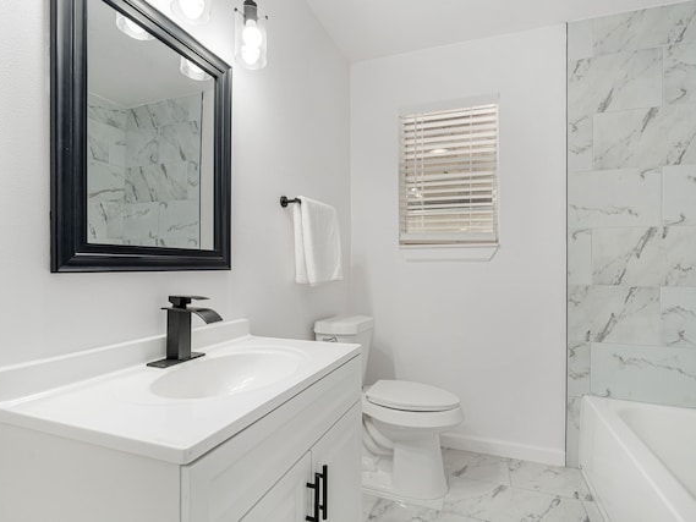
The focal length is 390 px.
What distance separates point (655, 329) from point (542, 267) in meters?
0.59

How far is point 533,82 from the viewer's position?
2.13 m

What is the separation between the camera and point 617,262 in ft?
6.45

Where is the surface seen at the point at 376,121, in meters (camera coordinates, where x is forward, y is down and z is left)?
(2.46, -0.89, -0.18)

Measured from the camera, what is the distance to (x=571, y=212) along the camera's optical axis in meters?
2.04

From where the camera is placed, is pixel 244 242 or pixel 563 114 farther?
pixel 563 114

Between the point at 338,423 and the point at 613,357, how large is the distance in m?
1.64

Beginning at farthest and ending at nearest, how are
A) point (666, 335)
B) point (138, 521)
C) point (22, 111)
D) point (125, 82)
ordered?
point (666, 335)
point (125, 82)
point (22, 111)
point (138, 521)

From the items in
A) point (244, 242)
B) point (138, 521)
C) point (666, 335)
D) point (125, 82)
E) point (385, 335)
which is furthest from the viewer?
point (385, 335)

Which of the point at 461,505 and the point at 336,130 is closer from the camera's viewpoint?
the point at 461,505

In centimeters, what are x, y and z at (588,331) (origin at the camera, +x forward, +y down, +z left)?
(201, 37, -127)

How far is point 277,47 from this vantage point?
173cm

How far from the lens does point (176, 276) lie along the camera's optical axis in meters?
1.19

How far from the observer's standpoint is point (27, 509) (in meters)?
0.70

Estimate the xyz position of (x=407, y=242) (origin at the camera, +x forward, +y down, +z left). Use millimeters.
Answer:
(2393, -114, -372)

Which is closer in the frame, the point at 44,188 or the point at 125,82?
the point at 44,188

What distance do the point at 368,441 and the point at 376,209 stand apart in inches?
53.0

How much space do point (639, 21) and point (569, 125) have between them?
0.58 metres

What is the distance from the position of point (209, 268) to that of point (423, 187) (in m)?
1.51

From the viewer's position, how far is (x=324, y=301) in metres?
2.15

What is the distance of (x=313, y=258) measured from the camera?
1.77 metres

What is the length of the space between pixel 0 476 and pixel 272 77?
155 cm

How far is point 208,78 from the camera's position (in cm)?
130
